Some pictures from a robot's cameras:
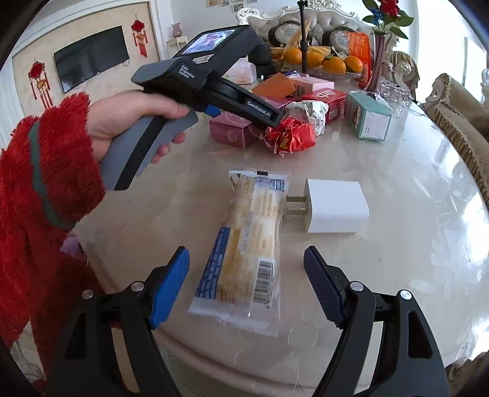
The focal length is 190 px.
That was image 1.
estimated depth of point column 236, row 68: 43.0 cm
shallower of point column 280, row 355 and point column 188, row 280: point column 280, row 355
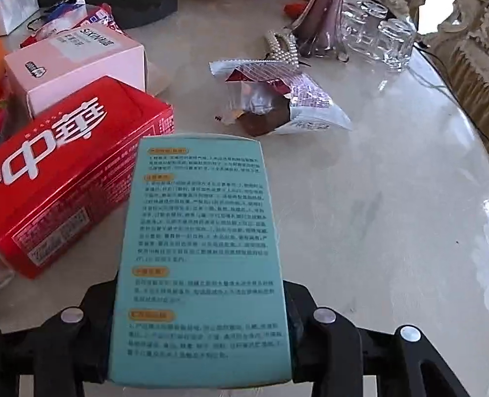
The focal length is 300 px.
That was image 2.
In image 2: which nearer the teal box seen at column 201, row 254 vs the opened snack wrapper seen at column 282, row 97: the teal box
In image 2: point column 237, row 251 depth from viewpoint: 8.6 cm
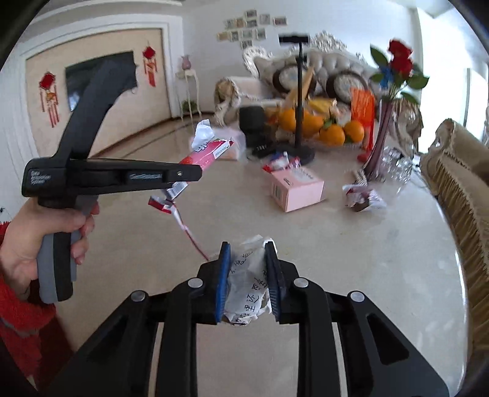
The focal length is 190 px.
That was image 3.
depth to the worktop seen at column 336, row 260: 22.6 cm
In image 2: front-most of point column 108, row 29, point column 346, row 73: point column 108, row 29
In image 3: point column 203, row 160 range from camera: 21.2 cm
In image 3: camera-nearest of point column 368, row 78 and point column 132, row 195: point column 132, row 195
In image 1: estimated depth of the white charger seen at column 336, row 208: 11.6 cm
